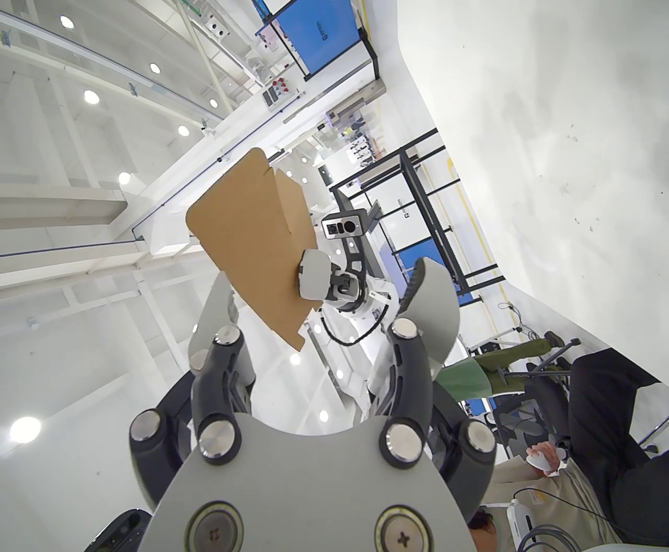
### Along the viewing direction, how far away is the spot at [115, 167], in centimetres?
337

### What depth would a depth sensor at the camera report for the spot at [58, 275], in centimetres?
269

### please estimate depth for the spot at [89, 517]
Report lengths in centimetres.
213

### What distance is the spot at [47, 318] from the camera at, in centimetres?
252

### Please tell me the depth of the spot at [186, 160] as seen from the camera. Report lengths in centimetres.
346

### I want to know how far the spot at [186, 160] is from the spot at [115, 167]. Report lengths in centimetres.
97

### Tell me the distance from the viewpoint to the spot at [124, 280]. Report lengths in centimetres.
327

